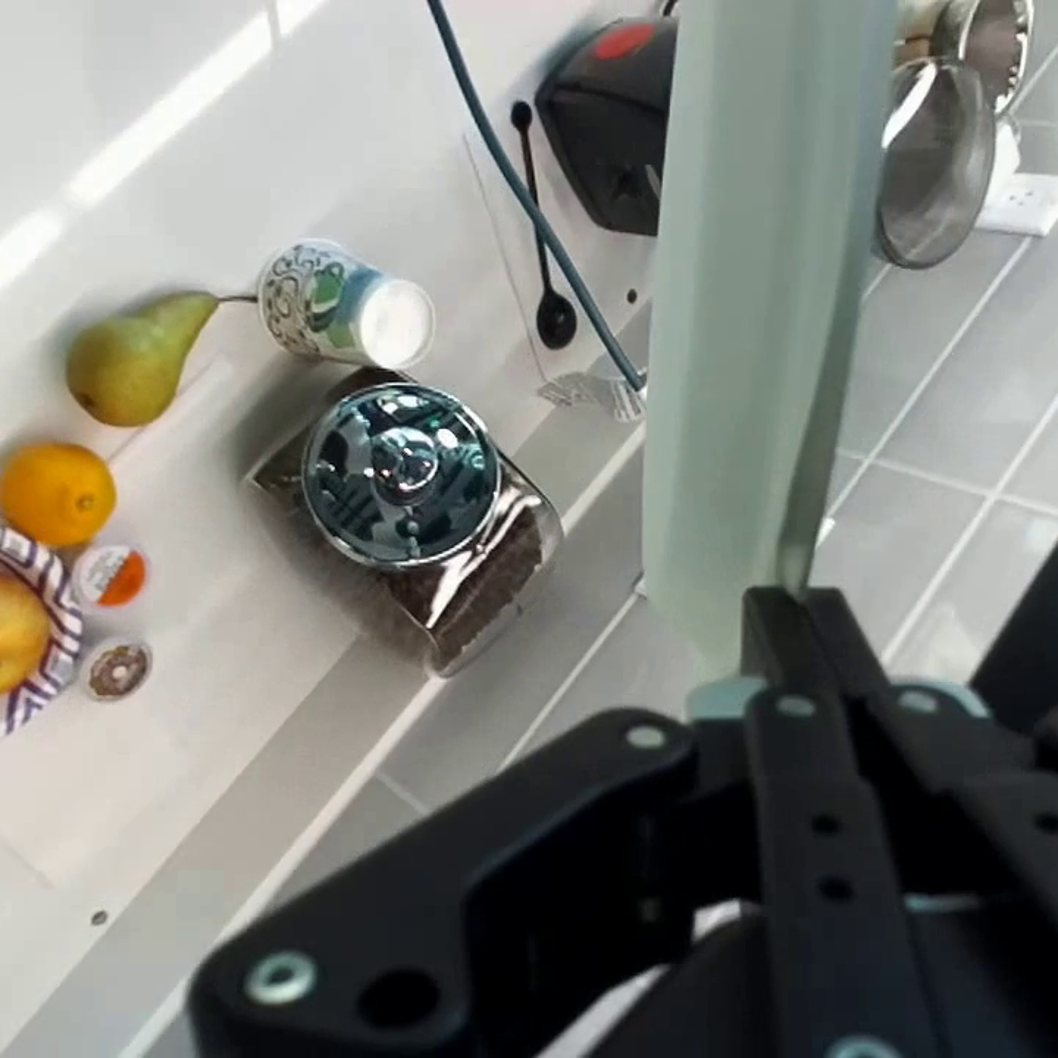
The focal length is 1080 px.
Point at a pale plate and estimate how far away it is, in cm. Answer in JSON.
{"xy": [760, 322], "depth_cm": 16.1}
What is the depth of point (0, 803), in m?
0.731
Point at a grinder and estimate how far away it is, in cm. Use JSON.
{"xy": [616, 141], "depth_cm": 85.2}
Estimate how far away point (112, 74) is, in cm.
66.1
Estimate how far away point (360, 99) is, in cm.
77.8
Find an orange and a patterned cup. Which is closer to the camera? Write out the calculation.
Orange: at (58, 494), depth ≈ 66.4 cm
Patterned cup: at (318, 301), depth ≈ 73.2 cm
Compare the depths: 66.4 < 73.2
Closer: orange
